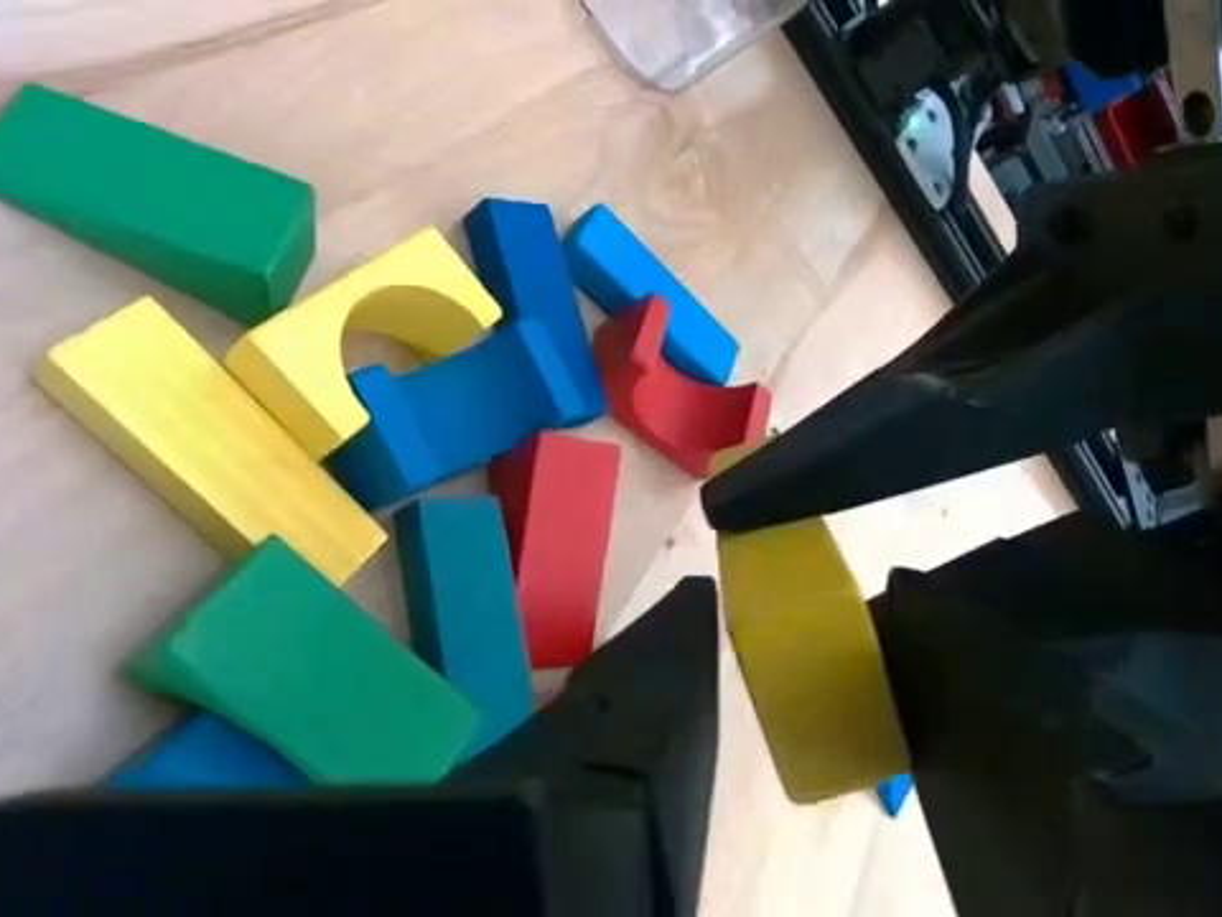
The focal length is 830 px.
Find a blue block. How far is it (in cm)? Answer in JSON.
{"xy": [622, 271], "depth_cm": 28.0}
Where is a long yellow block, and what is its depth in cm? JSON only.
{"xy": [793, 599], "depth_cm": 9.1}
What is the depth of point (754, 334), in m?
0.351
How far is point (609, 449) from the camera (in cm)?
24.0
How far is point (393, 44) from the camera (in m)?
0.254
